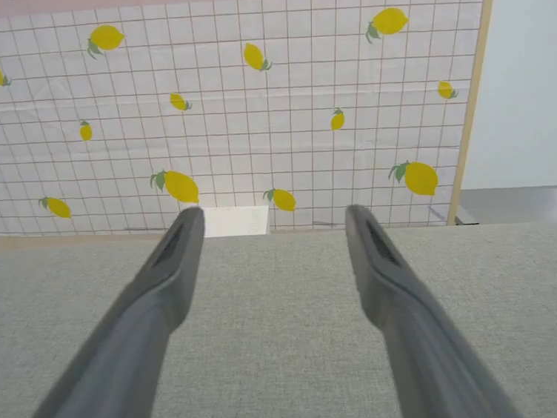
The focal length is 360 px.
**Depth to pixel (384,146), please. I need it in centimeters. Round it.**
88 centimeters

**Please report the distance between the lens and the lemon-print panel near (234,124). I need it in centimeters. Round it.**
85 centimeters

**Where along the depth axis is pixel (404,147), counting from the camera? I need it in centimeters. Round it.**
88 centimeters

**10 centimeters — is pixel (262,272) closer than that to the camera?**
no

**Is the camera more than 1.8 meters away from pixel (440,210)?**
no

